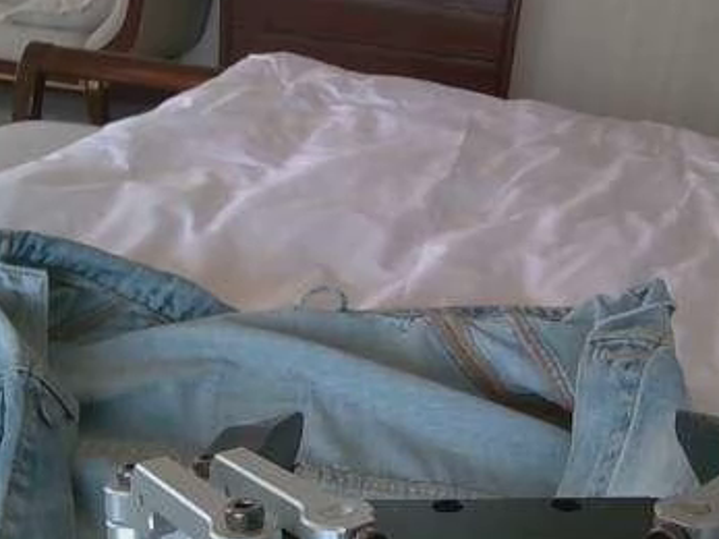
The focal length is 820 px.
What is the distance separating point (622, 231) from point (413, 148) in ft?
1.134

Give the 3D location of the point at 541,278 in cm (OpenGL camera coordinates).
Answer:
(17.9, -0.9, -78.7)

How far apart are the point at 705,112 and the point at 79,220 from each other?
10.746 ft

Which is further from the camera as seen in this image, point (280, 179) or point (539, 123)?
point (539, 123)

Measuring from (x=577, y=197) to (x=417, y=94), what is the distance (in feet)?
1.946

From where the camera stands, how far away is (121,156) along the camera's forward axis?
98.2cm

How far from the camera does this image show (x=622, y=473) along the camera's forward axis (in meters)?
0.406

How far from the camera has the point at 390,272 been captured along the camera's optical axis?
2.569 ft

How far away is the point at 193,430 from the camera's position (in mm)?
518

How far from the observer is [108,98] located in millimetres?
3140

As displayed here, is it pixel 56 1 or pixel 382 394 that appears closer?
pixel 382 394

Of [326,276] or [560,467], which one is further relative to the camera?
[326,276]

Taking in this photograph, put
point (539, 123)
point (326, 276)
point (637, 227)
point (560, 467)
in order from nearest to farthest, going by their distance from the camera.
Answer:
point (560, 467), point (326, 276), point (637, 227), point (539, 123)

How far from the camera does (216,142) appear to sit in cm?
109.0

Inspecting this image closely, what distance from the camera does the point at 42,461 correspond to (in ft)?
1.409

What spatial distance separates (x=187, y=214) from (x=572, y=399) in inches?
17.52

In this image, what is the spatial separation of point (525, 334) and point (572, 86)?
10.387ft

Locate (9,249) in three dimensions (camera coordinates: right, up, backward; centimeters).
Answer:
(-21.7, 1.3, -53.4)

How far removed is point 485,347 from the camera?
0.580 metres

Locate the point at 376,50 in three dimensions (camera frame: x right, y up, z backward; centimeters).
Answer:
(6.9, 84.3, -312.8)

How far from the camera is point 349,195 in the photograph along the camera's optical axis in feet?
3.051

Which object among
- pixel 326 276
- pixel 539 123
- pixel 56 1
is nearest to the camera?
pixel 326 276

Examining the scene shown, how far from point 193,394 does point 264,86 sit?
97.4 centimetres
